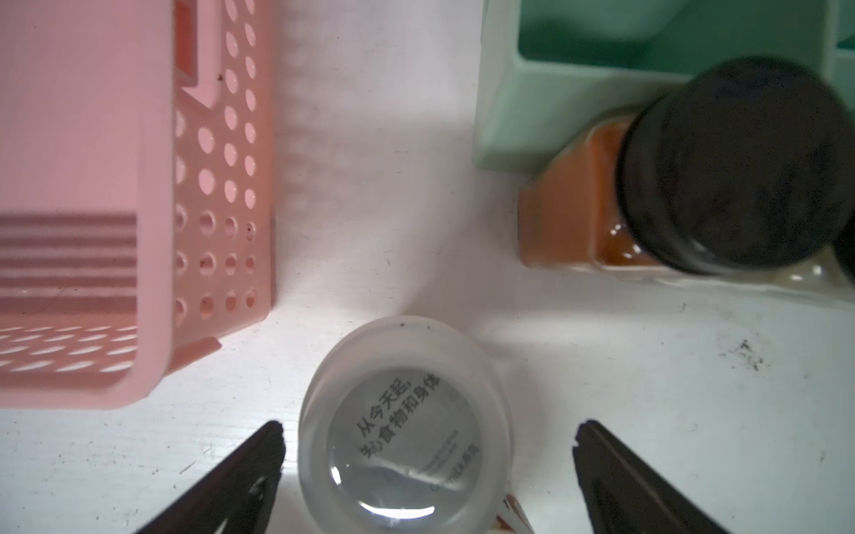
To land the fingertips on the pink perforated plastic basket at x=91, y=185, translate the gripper 0.190 m to the left, 0.050 m up and 0.104 m forward.
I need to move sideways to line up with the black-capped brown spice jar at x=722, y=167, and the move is 0.062 m to the right.
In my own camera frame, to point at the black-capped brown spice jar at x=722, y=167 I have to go up.
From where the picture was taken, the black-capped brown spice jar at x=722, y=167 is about 0.064 m away.
